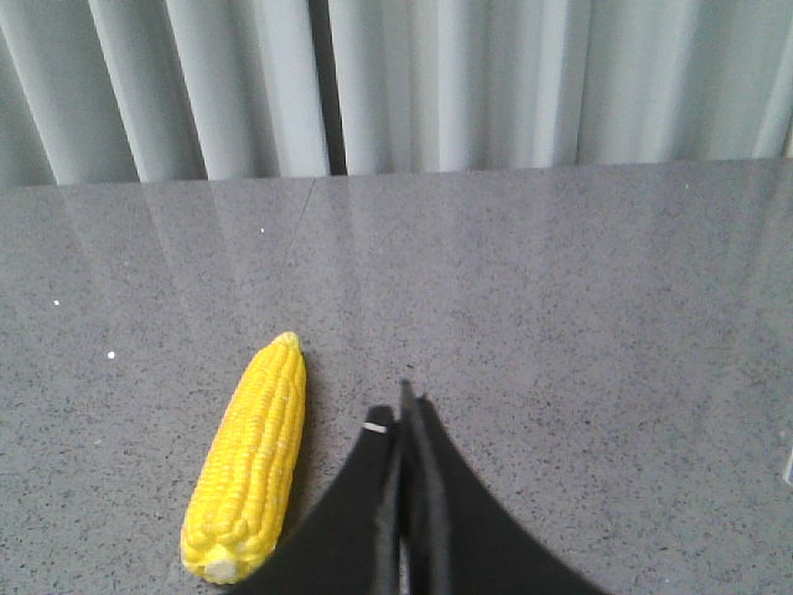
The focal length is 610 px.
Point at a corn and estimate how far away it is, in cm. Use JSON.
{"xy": [232, 523], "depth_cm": 28.8}
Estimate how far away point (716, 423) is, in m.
0.381
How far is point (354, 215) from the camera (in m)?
0.656
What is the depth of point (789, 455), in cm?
35.8
